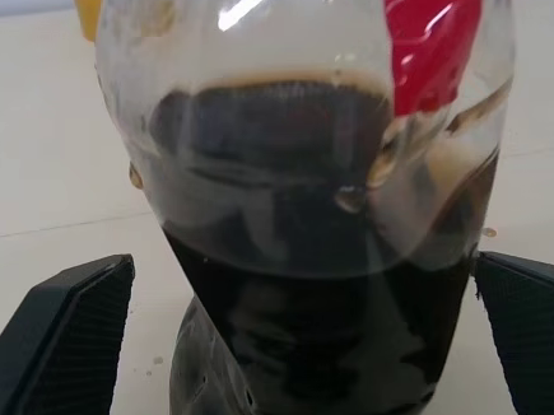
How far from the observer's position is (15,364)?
0.062 m

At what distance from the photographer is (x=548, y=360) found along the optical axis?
0.255 feet

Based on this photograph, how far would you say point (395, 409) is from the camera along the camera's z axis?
0.083m

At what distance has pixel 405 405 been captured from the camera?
84mm

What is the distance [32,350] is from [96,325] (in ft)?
0.053

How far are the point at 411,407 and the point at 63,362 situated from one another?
0.190 ft

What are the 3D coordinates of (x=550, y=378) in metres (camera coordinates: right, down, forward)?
(0.042, 0.026, 0.077)

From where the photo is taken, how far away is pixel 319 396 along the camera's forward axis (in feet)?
0.245

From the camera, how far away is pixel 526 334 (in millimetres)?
84

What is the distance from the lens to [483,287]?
99mm

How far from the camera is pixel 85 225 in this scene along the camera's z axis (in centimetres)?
19.8

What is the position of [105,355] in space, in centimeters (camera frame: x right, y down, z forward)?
(-2.9, 2.5, 8.2)

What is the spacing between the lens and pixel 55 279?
83 mm

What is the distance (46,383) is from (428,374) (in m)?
0.060

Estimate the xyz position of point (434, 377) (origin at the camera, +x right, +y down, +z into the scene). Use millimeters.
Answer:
(28, 30, 88)
